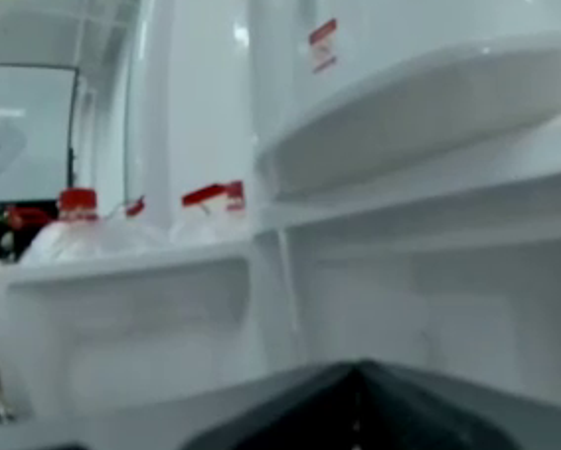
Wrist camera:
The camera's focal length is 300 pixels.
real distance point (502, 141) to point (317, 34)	0.198 m
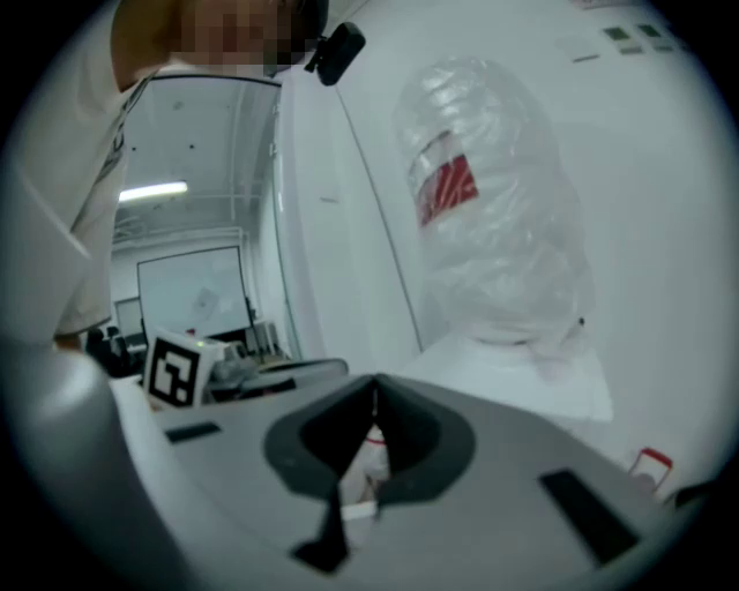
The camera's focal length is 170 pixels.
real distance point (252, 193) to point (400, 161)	3.598 m
